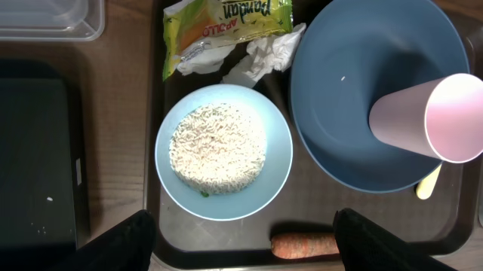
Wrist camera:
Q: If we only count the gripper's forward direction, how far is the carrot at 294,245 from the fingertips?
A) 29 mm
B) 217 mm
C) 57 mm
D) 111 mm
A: D
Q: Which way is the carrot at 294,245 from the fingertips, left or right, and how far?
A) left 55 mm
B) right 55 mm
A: B
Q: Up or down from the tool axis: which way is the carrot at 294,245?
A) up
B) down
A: B
